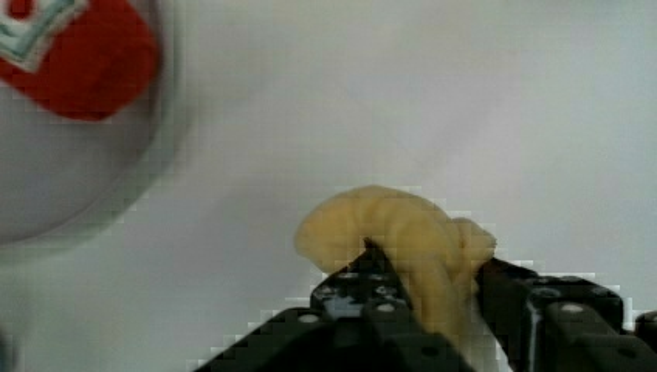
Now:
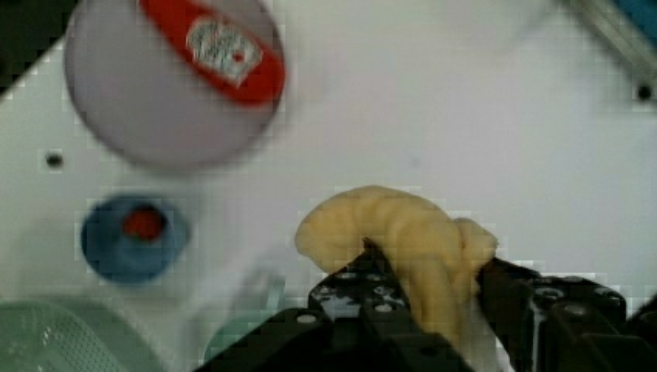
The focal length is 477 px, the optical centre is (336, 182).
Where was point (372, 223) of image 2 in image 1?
moved
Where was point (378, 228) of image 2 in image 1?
moved
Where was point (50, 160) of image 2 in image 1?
out of view
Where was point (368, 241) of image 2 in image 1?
moved
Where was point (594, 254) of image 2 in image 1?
out of view
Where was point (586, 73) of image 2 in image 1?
out of view
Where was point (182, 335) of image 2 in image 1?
out of view
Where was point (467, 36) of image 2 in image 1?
out of view
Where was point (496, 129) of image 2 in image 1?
out of view
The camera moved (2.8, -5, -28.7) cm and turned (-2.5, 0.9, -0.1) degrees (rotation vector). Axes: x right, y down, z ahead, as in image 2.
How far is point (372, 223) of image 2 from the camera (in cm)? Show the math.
Match in image 1: it moved, so can't triangulate
Depth ≈ 17.0 cm
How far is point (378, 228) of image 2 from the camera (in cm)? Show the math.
Match in image 1: it moved, so can't triangulate
Depth ≈ 16.8 cm
